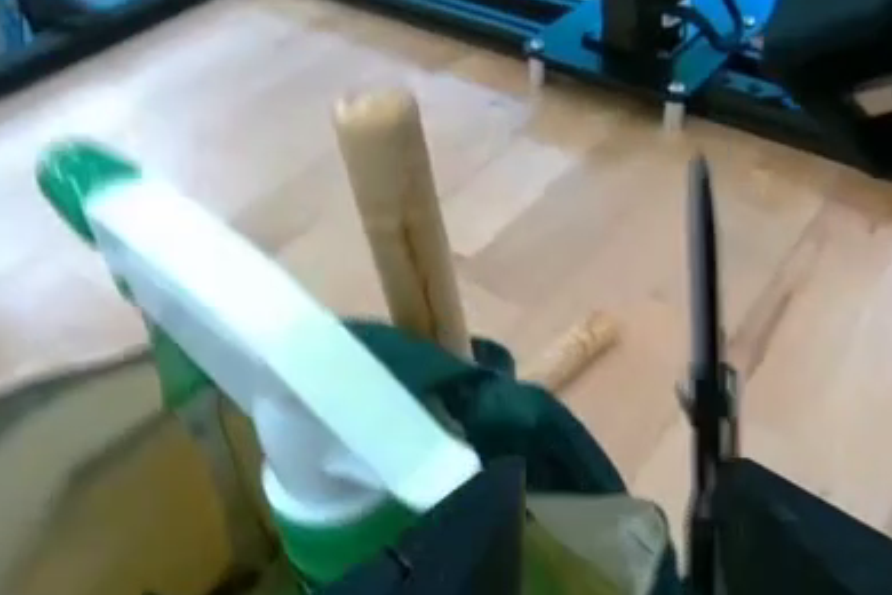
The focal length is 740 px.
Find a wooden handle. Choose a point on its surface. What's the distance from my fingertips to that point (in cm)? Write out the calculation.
Where the fingertips would meet: pixel (619, 489), depth ≈ 11.0 cm
Wooden handle: pixel (378, 122), depth ≈ 14.8 cm
Ahead = object depth − fingertip depth = 14.8 − 11.0 = 3.8 cm
Right of the fingertips ≈ -4.5 cm
Down from the fingertips ≈ -6.6 cm
Total distance = √(ahead² + right² + down²) = √(3.8² + (-4.5)² + (-6.6)²) = 8.8 cm
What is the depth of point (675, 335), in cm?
36.1
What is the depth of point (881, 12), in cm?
15.0
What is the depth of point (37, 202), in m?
0.44
